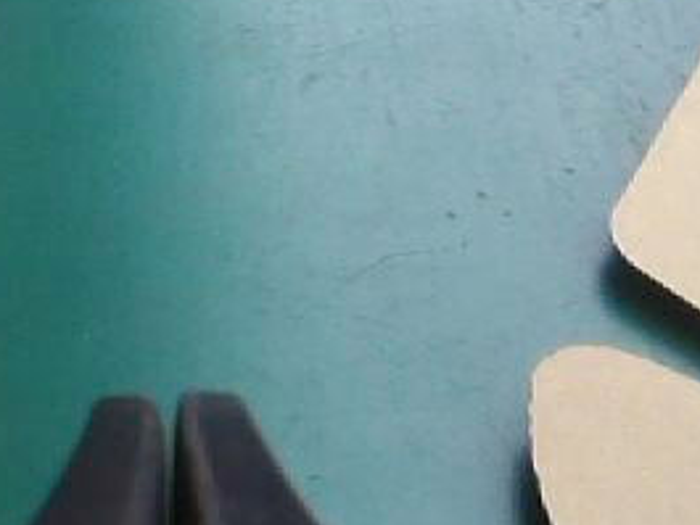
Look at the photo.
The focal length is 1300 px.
In three-dimensional space, how far apart are point (339, 35) and point (72, 35)?
Approximately 3.8in

What's the camera depth reading for point (25, 175)?
Approximately 15.9in

Compare the depth of point (72, 35) and point (159, 378); which is closer to the camera?
Point (159, 378)

